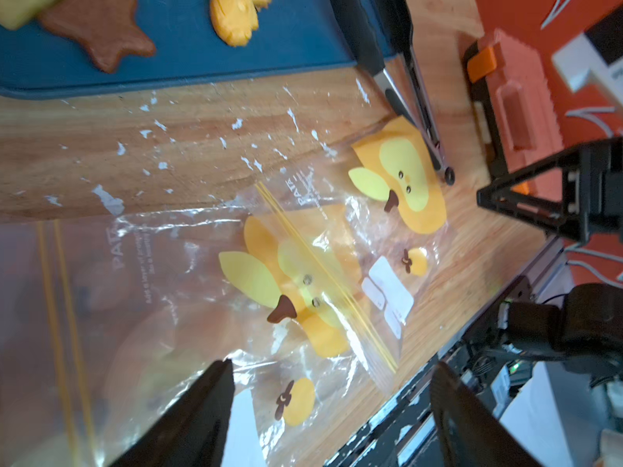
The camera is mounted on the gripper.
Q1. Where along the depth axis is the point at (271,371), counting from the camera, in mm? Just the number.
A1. 185

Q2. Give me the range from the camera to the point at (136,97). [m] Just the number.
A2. 0.184

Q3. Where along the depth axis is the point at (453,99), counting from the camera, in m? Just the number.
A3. 0.381

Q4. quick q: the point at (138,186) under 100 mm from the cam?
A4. no

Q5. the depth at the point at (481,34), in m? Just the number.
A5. 0.458

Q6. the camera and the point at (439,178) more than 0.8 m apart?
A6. no

